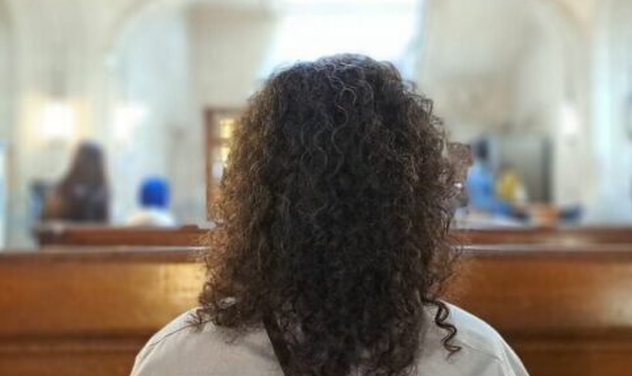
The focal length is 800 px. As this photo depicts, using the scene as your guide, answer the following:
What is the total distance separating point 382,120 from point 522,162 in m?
12.8

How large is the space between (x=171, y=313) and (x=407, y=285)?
938 mm

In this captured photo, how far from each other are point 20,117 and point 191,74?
20.6ft

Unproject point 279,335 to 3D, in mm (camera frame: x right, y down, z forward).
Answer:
(-45, 184, 1013)

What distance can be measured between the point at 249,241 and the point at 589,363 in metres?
1.10

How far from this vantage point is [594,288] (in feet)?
5.95

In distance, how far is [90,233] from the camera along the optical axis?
10.8ft

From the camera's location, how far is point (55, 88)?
998 centimetres

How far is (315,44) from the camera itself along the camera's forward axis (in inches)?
669

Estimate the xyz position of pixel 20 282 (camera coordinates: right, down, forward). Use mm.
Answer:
(-674, 214, 1831)

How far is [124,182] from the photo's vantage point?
35.8ft

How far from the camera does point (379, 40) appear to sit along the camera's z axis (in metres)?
17.7

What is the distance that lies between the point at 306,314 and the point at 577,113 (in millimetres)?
9989

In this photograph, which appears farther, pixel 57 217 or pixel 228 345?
pixel 57 217

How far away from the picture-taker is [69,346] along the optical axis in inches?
72.6

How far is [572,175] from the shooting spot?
10893 millimetres

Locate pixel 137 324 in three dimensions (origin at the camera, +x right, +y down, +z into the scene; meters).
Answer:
(-0.40, 0.31, 1.82)

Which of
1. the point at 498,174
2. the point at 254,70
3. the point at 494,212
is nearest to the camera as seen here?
the point at 494,212

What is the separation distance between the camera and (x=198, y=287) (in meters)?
1.83

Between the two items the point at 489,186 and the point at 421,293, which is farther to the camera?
the point at 489,186

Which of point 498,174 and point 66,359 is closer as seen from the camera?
point 66,359

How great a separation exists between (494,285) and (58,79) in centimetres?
909

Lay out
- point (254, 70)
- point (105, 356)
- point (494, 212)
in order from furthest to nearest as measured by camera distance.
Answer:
point (254, 70) > point (494, 212) > point (105, 356)
